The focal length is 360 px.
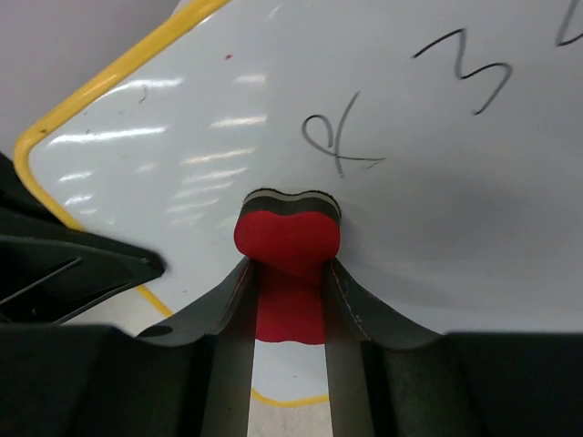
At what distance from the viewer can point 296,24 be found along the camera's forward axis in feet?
0.35

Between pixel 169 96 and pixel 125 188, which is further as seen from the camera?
pixel 125 188

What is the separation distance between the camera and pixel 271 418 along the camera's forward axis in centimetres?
25.9

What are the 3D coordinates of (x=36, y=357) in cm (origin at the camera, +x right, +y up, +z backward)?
(-2.4, -1.3, -3.3)

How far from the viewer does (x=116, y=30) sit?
1.575 ft

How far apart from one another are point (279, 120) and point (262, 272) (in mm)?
58

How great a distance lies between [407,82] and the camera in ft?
0.37

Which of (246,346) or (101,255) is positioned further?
(101,255)

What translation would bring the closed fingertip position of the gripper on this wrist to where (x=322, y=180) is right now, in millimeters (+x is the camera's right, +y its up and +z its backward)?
(13, 34, 13)

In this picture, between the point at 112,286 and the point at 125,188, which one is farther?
the point at 112,286

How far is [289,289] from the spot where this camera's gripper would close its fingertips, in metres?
0.01

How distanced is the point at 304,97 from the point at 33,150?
0.348ft

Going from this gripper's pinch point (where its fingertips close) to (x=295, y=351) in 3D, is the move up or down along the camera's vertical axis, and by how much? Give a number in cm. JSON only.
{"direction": "down", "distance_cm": 5.0}

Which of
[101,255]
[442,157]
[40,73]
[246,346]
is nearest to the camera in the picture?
[246,346]

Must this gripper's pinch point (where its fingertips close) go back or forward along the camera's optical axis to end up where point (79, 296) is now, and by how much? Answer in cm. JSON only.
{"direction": "forward", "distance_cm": 2.3}

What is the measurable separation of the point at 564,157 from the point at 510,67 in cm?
3.8

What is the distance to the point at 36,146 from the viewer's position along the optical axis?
0.13 meters

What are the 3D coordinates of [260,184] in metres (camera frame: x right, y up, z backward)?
(-0.012, 0.015, -0.139)

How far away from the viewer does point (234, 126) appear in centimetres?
12.6

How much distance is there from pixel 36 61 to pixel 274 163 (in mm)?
478

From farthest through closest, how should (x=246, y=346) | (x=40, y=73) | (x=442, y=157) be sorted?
1. (x=40, y=73)
2. (x=442, y=157)
3. (x=246, y=346)

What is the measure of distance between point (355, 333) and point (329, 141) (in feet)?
0.24

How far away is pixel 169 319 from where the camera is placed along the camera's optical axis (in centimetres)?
8.3

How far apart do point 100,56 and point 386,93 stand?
1.671 ft

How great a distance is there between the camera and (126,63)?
11.6 centimetres

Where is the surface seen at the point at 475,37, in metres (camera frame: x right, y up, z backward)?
(0.053, 0.054, -0.102)

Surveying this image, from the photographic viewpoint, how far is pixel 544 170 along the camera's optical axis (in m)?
0.12
